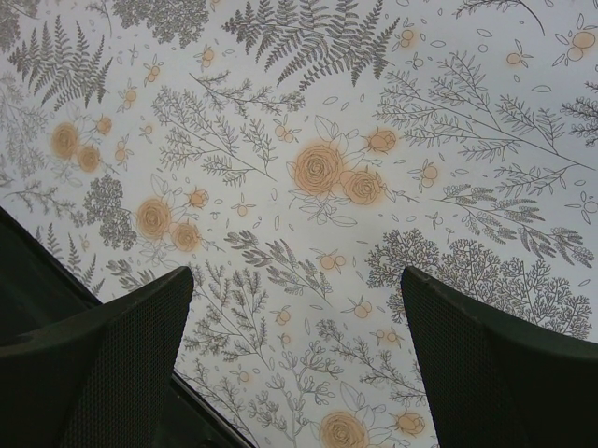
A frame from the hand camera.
closer: the spot at pixel (574,419) or the spot at pixel (279,400) ... the spot at pixel (574,419)
depth of the spot at pixel (259,31) ... 323 millimetres
larger camera distance the spot at pixel (33,227) or the spot at pixel (476,264) ... the spot at pixel (33,227)
